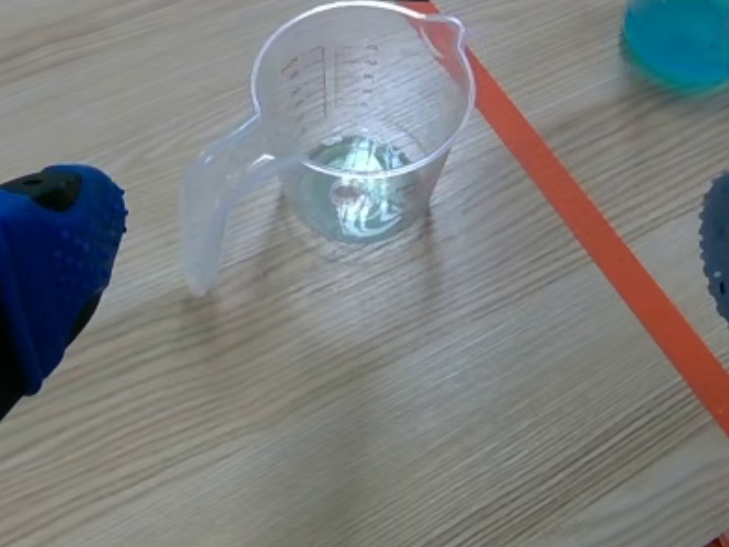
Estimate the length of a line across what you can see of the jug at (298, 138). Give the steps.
Real size ≈ 12.3 cm
Opposite edges: (186, 173), (472, 86)
Size in the image = √((472 − 186)² + (173 − 86)²) = 299 px
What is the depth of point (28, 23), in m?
0.439
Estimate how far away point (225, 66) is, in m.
0.424
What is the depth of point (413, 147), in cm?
38.1
